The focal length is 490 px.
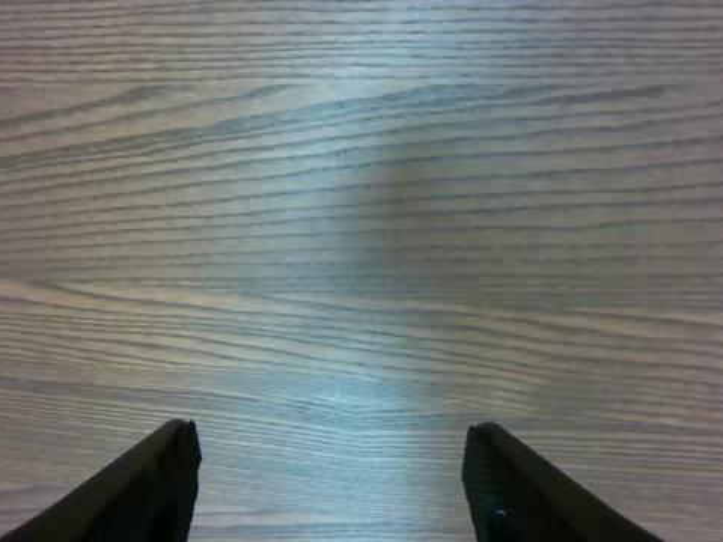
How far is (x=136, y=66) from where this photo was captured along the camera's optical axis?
260 mm

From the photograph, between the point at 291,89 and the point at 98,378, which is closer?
the point at 291,89

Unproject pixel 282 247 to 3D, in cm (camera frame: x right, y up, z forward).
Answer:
(-4.7, 1.4, 28.4)

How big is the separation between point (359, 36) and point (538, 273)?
0.160 m

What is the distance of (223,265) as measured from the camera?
0.290 meters

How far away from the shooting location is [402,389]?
30.6 centimetres

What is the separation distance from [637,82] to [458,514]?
278 mm

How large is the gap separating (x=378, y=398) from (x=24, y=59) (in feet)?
0.944

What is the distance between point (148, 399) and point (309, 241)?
6.30 inches

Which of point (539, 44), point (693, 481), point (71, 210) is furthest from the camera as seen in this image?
point (693, 481)

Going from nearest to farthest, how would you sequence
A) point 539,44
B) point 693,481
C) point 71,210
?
point 539,44 → point 71,210 → point 693,481

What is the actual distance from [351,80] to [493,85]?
0.072 meters

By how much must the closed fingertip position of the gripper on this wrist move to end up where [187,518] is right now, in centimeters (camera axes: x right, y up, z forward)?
(-2.6, -1.2, -0.6)

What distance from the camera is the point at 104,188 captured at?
0.922ft

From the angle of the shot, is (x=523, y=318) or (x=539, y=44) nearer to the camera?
(x=539, y=44)

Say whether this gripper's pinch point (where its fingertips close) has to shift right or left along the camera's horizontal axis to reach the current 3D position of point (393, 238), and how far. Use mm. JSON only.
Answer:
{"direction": "right", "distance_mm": 24}

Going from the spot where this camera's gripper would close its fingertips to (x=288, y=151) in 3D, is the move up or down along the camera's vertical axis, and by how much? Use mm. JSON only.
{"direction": "up", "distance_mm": 101}

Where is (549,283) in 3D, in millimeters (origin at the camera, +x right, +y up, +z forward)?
(104, -7, 280)

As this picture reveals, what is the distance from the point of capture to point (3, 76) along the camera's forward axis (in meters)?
0.265

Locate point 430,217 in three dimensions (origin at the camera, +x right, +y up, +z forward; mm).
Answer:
(37, 30, 274)

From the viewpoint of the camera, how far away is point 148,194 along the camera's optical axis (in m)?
0.280

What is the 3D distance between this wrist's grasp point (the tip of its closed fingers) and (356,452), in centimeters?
24.3

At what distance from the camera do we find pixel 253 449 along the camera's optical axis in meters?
0.328

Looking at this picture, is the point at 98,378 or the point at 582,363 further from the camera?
the point at 98,378

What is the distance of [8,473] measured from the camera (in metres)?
0.351

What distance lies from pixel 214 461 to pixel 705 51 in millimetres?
368

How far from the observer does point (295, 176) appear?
27.2cm
